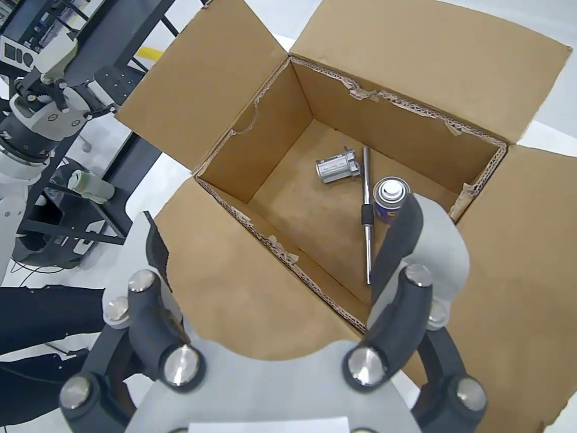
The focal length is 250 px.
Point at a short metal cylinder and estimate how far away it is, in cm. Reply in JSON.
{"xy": [334, 168], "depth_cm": 41.6}
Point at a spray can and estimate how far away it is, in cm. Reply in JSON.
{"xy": [389, 200], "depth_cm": 32.0}
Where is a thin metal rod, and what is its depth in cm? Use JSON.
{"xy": [366, 202], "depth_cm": 40.6}
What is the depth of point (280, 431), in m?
0.05
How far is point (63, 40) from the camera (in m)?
0.22
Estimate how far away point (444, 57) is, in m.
0.27
